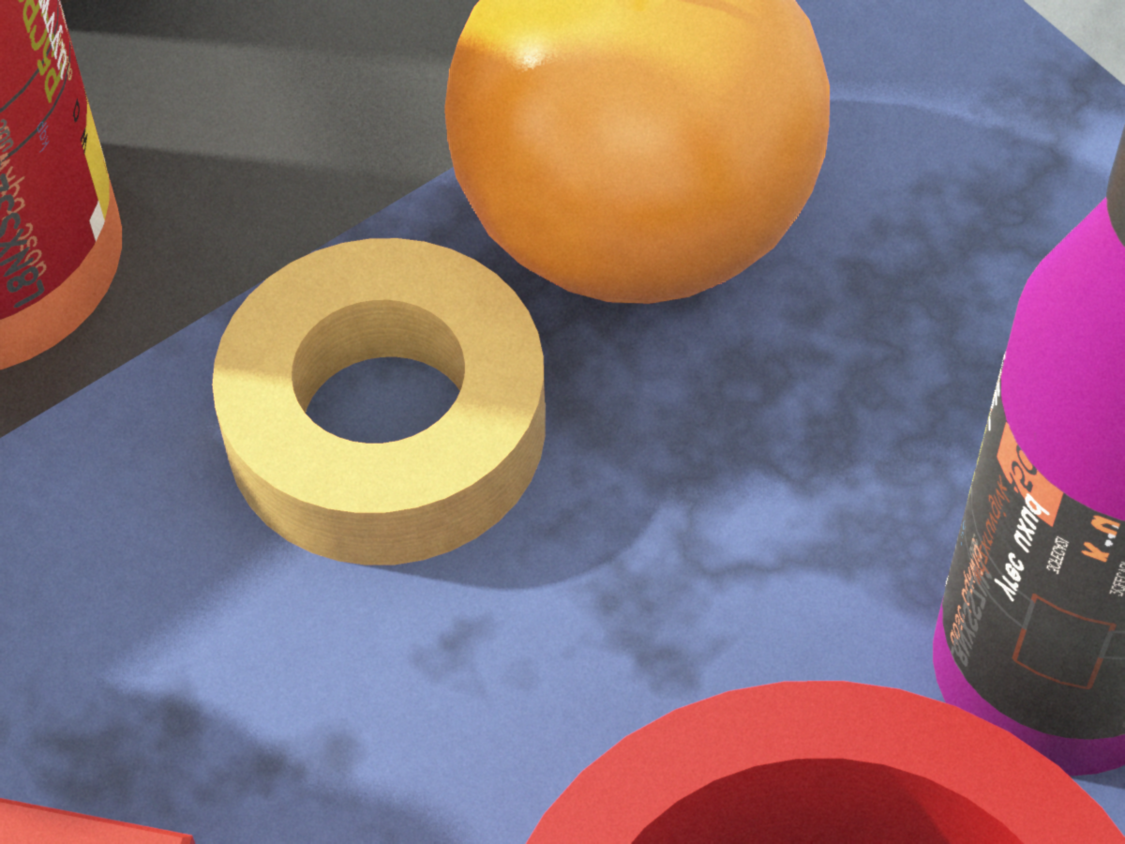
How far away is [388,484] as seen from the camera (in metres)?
0.418

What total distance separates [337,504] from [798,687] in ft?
0.317

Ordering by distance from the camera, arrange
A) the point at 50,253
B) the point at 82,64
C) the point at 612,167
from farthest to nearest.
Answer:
the point at 82,64 > the point at 50,253 > the point at 612,167

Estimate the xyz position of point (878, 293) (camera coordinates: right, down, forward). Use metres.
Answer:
(0.062, -0.025, 0.463)

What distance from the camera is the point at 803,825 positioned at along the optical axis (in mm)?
378

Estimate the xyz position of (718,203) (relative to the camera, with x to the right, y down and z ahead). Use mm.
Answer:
(28, -39, 418)

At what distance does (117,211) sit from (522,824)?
155 millimetres

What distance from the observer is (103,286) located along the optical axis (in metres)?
0.463

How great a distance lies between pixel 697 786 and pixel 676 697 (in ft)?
0.202

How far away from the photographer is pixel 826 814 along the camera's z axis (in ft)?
1.229

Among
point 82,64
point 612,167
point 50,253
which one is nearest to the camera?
point 612,167

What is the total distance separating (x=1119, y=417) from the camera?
1.050 ft

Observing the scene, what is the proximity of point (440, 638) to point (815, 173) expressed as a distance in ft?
0.363

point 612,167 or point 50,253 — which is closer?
point 612,167

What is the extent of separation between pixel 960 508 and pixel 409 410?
0.347 ft

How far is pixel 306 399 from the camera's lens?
44.8 cm

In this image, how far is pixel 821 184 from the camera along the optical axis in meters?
0.477

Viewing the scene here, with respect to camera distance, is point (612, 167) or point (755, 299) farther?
point (755, 299)

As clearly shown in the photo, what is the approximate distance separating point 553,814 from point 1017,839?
0.228 ft

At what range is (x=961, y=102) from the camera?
0.489m

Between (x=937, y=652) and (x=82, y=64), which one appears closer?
(x=937, y=652)

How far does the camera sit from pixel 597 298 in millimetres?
446

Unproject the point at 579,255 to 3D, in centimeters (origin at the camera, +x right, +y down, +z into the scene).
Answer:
(0.3, -3.0, 42.6)
